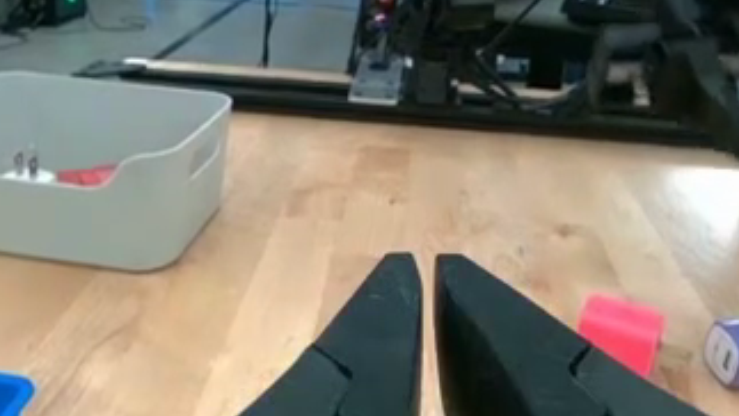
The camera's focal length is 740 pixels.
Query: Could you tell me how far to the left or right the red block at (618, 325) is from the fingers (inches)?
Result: 5.2 in to the right
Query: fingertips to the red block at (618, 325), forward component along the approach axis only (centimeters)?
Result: about 25.0 cm
